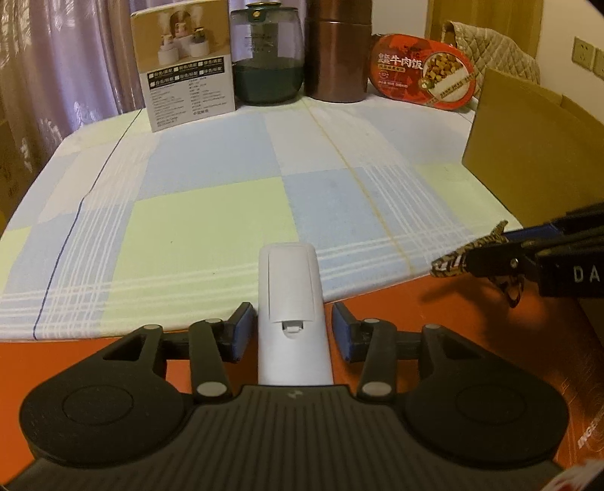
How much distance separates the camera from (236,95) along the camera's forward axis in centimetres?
40.7

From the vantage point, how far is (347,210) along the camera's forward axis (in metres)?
0.24

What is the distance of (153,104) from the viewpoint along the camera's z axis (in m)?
0.33

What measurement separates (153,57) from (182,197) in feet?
0.72

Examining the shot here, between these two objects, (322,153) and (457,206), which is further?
(322,153)

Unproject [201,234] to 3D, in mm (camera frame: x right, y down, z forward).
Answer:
(-76, -5, 216)

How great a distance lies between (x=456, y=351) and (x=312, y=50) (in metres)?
0.45

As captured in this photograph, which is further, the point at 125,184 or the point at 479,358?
the point at 125,184

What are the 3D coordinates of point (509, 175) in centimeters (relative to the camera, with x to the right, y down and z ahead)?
(22.4, -6.9, 22.7)

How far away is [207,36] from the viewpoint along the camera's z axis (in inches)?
11.52

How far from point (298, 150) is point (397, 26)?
1.846ft

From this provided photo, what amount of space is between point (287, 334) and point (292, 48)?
1.340 ft

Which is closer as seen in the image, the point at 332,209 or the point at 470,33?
the point at 332,209

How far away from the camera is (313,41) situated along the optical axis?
1.192 feet

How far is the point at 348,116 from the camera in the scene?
1.246 ft

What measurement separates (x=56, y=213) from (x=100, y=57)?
45.52 inches

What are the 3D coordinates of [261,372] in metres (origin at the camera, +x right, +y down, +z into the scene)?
(-0.017, 0.063, 0.123)

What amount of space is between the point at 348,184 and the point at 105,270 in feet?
0.75

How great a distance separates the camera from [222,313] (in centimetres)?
16.9

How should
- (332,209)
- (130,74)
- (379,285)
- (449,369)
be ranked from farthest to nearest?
(130,74) > (332,209) > (379,285) > (449,369)

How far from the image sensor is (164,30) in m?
0.26

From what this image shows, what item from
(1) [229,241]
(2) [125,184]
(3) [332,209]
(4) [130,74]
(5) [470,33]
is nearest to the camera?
(1) [229,241]

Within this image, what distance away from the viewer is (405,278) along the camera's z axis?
7.42 inches
